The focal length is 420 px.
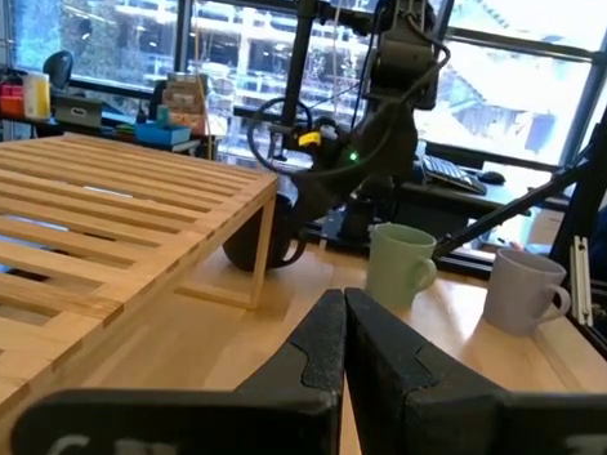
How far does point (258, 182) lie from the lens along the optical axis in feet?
1.398

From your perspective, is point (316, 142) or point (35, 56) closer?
point (316, 142)

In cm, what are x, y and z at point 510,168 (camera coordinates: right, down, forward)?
(170.3, -48.7, 342.9)

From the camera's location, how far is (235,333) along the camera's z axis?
18.44 inches

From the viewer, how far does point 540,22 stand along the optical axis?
3.094m

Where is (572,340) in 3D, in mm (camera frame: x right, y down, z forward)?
(390, 164, 600)

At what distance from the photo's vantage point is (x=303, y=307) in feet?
1.825

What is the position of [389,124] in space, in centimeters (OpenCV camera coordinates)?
(9.3, -11.1, 45.1)

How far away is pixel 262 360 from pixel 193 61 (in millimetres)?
3293

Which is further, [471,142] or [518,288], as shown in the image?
[471,142]

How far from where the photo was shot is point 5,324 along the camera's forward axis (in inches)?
5.70

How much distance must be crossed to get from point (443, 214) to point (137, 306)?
1133mm

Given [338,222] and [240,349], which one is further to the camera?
[338,222]

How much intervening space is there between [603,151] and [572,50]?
312.3cm

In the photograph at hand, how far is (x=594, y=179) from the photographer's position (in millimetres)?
692

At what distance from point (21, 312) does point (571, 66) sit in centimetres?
388.6

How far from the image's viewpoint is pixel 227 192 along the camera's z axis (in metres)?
0.367

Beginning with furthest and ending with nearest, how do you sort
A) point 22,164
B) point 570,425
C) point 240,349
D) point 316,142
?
point 316,142, point 240,349, point 22,164, point 570,425

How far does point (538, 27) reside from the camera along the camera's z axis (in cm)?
310.5

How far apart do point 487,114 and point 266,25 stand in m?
1.881

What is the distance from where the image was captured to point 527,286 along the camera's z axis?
0.560 meters

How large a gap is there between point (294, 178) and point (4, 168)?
0.277m

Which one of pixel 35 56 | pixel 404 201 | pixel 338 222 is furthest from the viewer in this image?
pixel 35 56
